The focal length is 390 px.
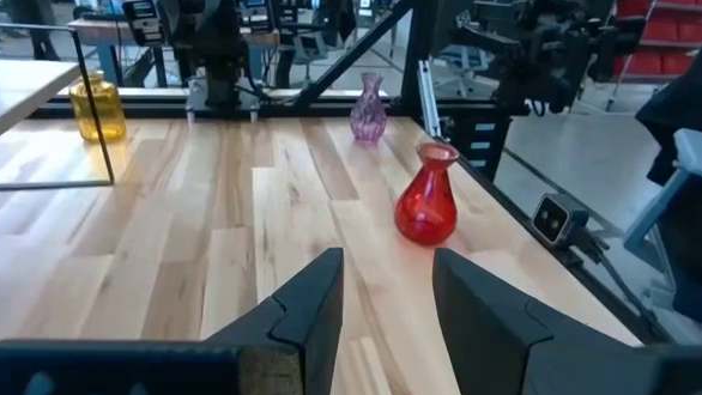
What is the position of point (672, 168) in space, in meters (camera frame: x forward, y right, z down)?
(1.155, 0.984, -0.090)

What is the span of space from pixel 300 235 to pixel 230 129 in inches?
12.88

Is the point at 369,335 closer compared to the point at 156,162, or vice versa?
the point at 369,335

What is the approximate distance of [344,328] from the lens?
31.7cm

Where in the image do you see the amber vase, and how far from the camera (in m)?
(113,117), 0.587 m

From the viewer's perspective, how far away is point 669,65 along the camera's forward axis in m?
4.442

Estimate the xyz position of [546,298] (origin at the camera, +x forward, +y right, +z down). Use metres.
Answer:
(0.362, 0.186, 0.096)

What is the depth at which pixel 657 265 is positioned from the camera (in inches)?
42.91

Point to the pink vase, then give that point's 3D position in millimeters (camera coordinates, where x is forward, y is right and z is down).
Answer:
[368,109], at (629, 28, -142)

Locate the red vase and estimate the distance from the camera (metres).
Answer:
(428, 195), 0.403 metres

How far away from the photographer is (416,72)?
2.475 ft

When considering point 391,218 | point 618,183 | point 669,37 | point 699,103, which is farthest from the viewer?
point 669,37

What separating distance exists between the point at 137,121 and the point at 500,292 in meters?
0.733

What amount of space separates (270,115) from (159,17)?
10.45 inches

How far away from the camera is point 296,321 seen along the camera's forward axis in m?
0.065

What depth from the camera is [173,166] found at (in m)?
0.539

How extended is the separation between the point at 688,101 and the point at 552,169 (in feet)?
6.079

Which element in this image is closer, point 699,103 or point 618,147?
point 699,103

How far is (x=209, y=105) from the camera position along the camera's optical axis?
0.698 m

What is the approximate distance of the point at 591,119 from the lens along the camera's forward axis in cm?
397.4
